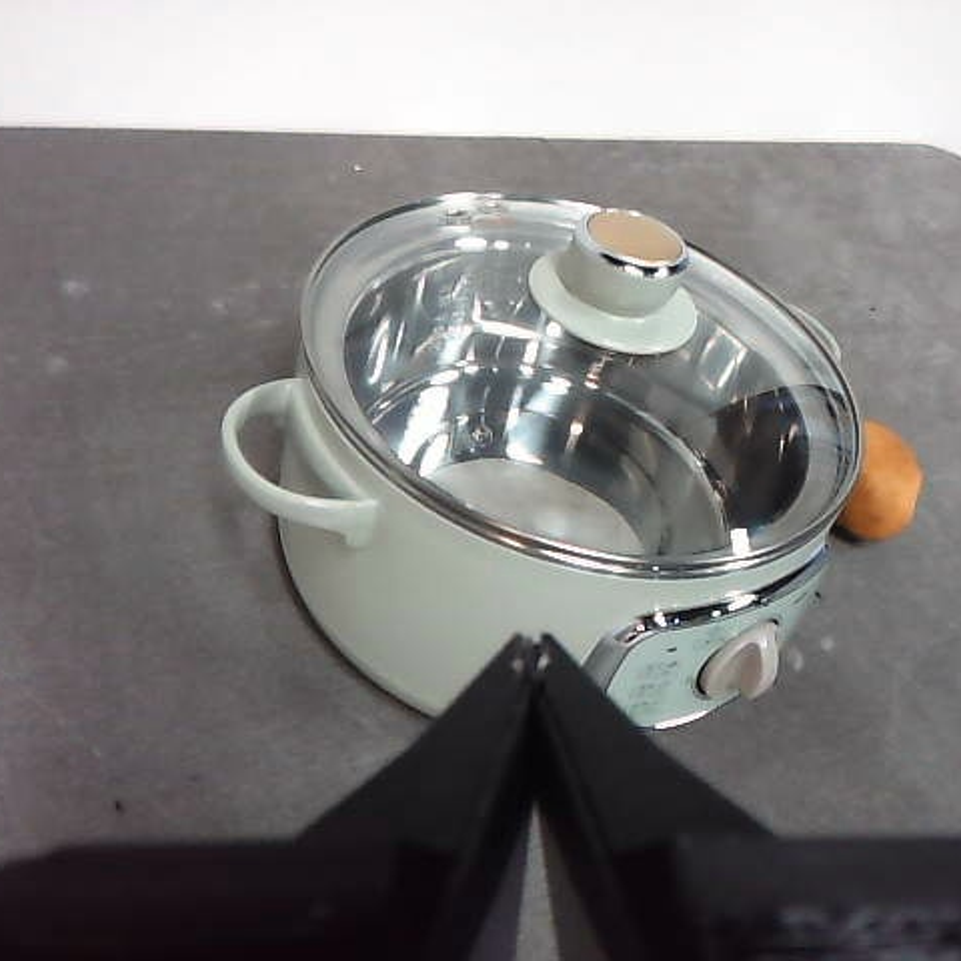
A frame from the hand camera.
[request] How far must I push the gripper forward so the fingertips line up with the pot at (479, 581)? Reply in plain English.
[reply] To be level with the pot at (479, 581), the gripper must still advance 16.6 cm.
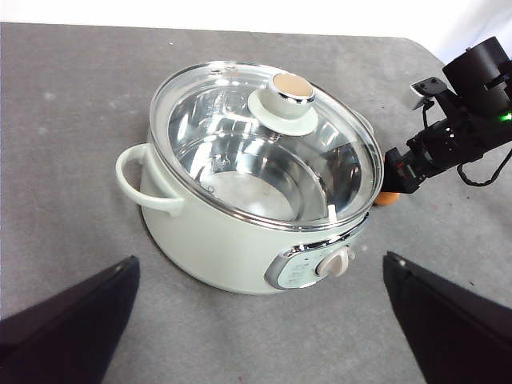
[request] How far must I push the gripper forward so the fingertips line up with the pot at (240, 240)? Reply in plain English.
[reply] To be level with the pot at (240, 240), the gripper must still advance 15.4 cm.
